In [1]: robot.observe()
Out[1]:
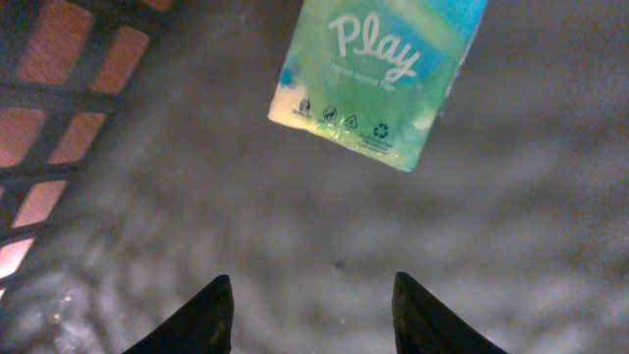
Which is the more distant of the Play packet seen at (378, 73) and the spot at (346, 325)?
the spot at (346, 325)
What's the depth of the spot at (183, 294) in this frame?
16.1 cm
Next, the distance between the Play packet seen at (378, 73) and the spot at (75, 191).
13.9 cm
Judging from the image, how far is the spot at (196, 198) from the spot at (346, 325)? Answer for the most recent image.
9.2 cm
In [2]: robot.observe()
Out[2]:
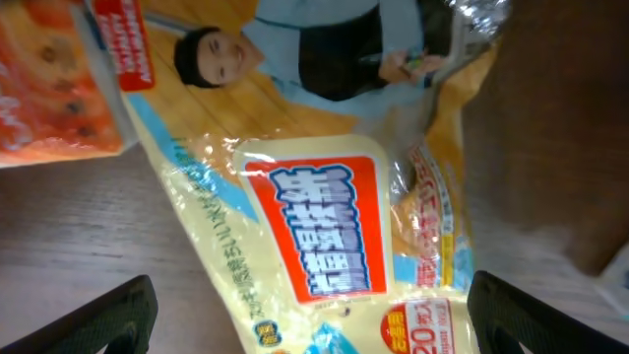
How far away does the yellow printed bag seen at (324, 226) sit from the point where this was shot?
12.3 cm
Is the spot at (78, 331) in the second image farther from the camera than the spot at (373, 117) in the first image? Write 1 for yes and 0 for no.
0
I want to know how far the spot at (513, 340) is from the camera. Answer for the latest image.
7.9 cm
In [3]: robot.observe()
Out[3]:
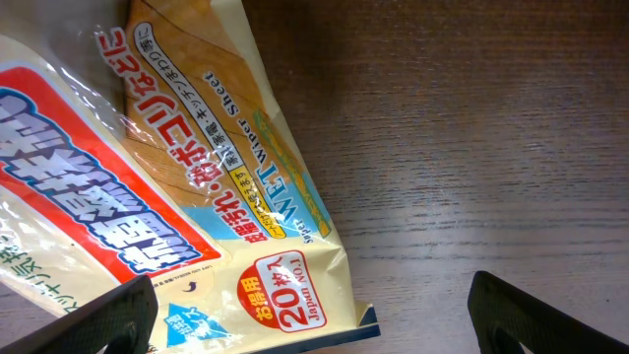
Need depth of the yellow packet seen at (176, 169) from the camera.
8.8 cm
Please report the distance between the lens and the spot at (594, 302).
20.0 cm
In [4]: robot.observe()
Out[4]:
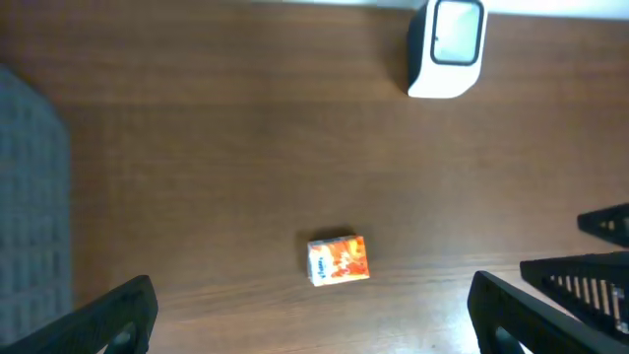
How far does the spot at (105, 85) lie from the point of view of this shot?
40.9 cm
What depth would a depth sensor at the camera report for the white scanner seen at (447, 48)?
41.7 cm
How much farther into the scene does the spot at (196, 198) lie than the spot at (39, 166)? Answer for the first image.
2.9 cm
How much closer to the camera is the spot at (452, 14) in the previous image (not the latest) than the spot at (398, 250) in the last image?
34.9 cm
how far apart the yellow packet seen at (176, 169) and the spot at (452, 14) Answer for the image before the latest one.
10.2 cm
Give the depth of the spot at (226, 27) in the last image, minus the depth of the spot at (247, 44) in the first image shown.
32.0 cm
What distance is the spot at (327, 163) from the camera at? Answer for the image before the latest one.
13.3 cm
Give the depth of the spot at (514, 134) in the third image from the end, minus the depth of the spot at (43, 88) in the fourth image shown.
-26.0 cm
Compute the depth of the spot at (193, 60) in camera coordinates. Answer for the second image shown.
9.4 cm
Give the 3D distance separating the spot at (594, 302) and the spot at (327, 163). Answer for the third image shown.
20.4 cm
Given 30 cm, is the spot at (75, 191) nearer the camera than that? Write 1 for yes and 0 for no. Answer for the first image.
1
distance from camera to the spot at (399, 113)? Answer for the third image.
12.4 cm
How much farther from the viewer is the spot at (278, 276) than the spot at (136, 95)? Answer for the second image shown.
3.9 cm
